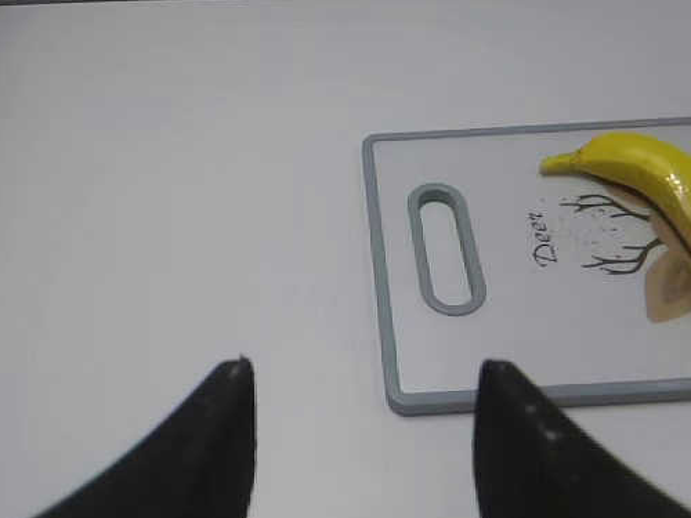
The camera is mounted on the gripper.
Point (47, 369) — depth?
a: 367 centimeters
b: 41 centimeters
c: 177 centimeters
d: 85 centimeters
b
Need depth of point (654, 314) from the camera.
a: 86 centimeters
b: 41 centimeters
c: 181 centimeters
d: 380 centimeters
b
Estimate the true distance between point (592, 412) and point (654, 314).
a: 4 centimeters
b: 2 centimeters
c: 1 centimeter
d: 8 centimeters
d
